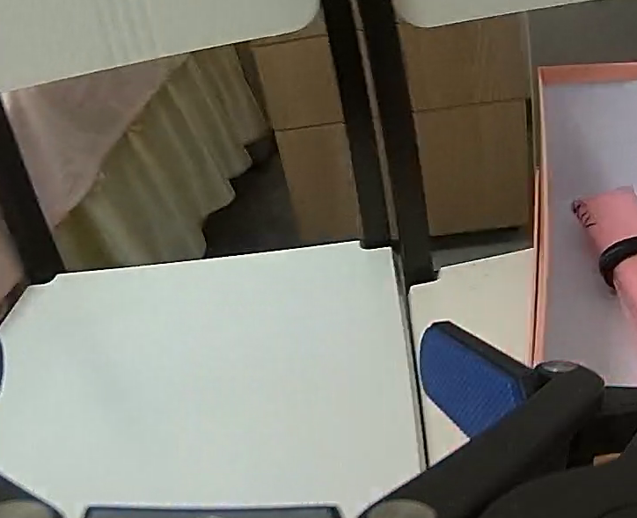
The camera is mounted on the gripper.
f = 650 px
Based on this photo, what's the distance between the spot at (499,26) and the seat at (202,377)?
693mm
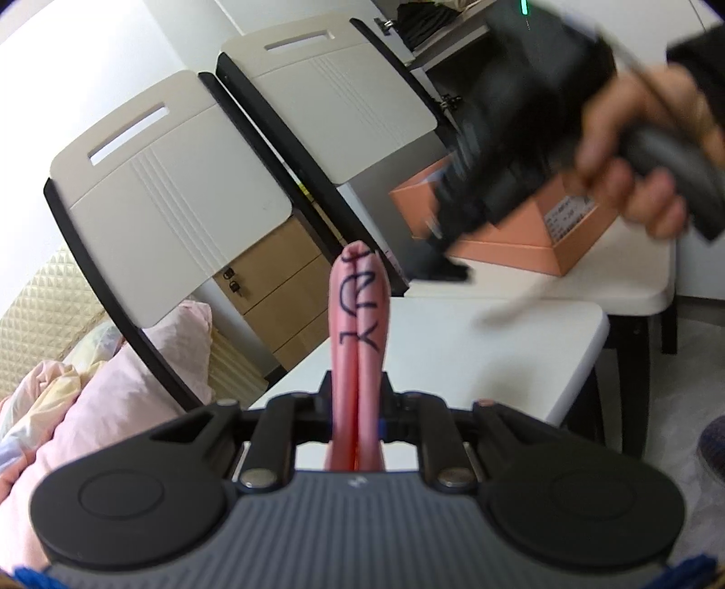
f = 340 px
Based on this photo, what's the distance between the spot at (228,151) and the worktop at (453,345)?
425mm
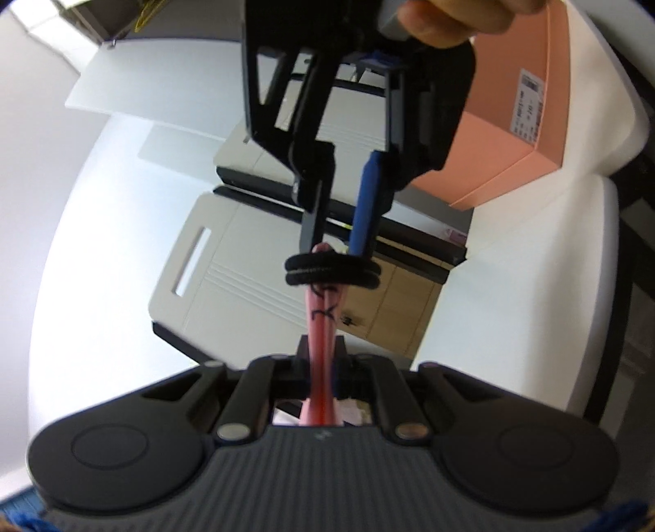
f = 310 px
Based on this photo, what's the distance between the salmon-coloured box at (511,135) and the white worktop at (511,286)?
149mm
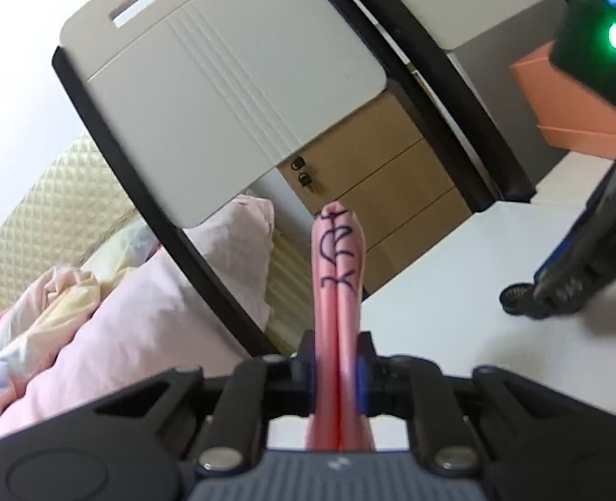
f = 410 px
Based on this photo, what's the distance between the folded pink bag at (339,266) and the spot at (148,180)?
360mm
